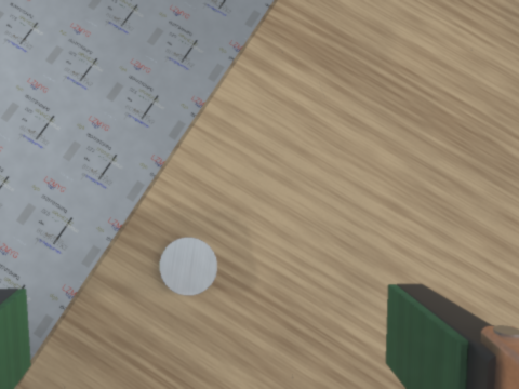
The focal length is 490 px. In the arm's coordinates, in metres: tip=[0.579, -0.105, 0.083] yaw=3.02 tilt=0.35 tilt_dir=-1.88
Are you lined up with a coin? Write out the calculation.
Coin: at (188, 266)
Spot straight below the gripper: (194, 318)
Gap right in the picture ~ -0.002 m
Gap up in the picture ~ 0.020 m
Picture right, in the arm's axes = (cos(yaw), sin(yaw)) = (cos(3.02), sin(3.02)) = (-0.993, 0.121)
Picture up, in the arm's axes = (-sin(yaw), cos(yaw)) = (-0.121, -0.993)
Move = gap right * picture right + gap up * picture up = -0.002 * (-0.993, 0.121) + 0.020 * (-0.121, -0.993) = (0.000, -0.020) m
New position = tip + move = (0.579, -0.105) + (0.000, -0.020) = (0.579, -0.125) m
Length of the move = sqrt(0.000**2 + (-0.020)**2) = 0.02000 m
Lined up (within 0.02 m)? 0.02000 >= 0.02, so no
